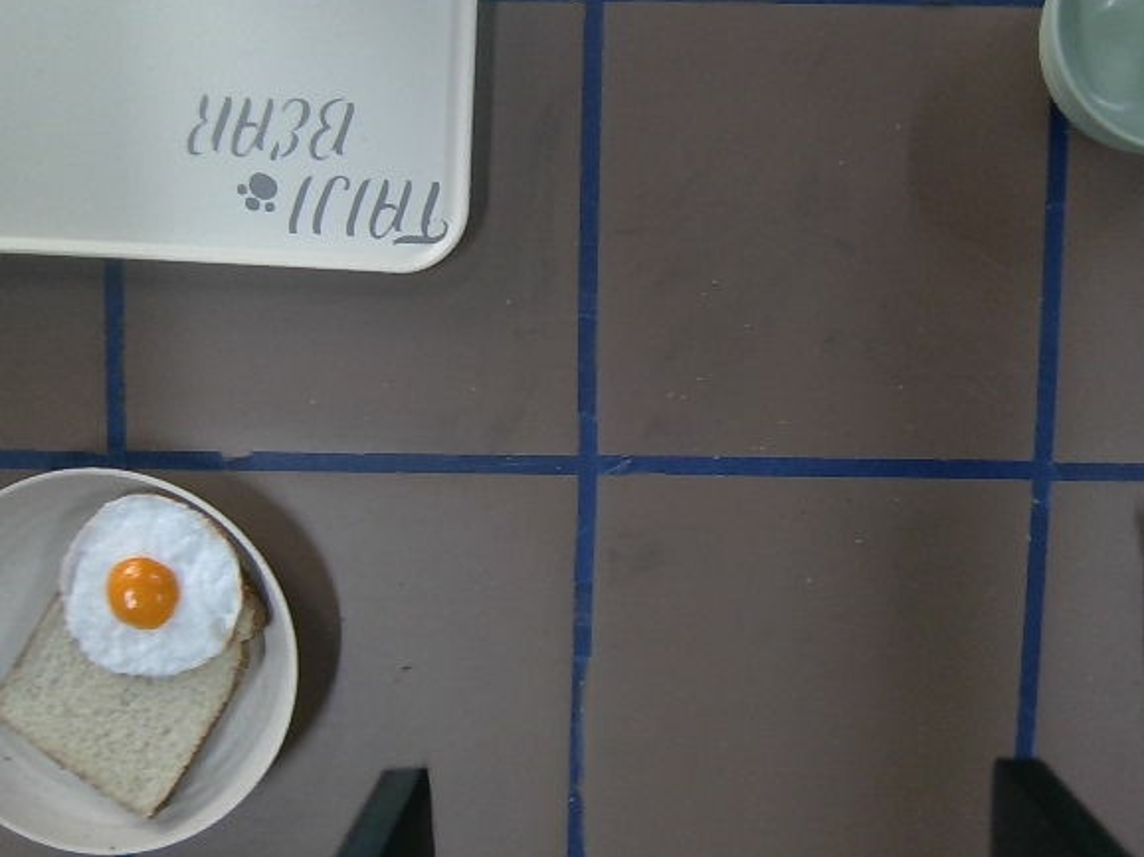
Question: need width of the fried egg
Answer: 90mm.

